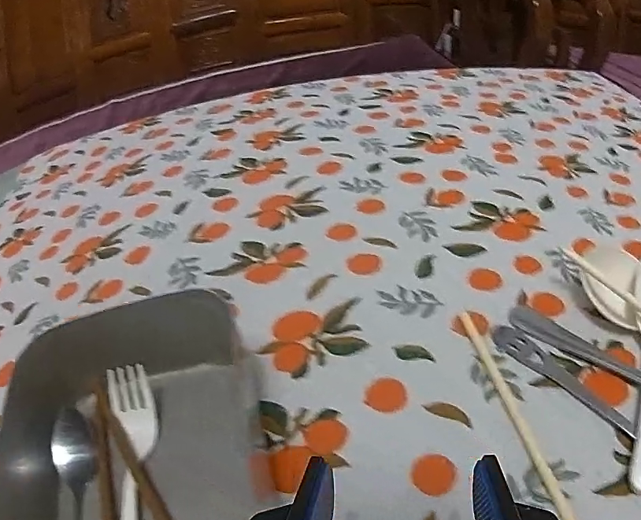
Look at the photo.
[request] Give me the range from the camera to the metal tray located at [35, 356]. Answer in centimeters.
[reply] 21.8
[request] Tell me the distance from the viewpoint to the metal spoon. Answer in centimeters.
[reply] 21.8
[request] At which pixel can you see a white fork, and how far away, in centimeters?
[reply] [132, 404], 22.9 cm
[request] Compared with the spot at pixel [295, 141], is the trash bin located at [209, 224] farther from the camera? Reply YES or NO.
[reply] Not in this picture.
